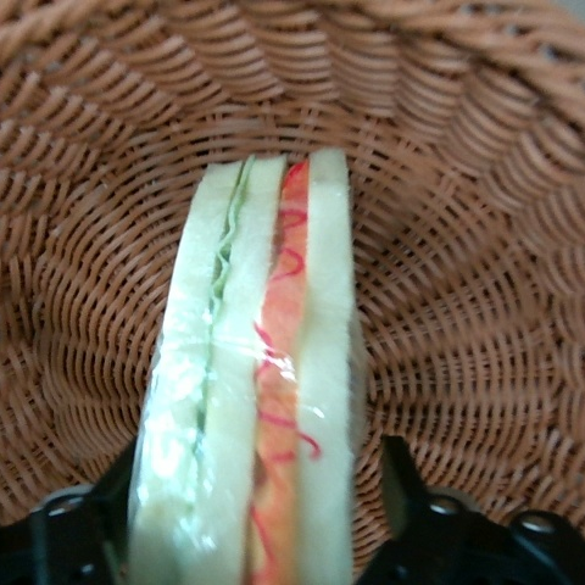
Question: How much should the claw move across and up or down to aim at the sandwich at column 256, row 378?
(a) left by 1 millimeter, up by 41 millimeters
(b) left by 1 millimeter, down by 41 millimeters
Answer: (a) left by 1 millimeter, up by 41 millimeters

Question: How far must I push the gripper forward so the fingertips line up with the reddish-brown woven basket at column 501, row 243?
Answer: 15 millimeters

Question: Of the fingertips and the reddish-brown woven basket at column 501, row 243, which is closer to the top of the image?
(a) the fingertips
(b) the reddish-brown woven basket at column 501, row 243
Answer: (b) the reddish-brown woven basket at column 501, row 243

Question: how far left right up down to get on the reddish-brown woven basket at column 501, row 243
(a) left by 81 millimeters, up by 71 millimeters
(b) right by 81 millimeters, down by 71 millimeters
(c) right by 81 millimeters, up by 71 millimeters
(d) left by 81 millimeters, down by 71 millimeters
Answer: (c) right by 81 millimeters, up by 71 millimeters

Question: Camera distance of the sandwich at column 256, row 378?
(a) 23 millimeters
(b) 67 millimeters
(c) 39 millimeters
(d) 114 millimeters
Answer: (d) 114 millimeters

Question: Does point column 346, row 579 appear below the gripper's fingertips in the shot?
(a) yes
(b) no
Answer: (a) yes

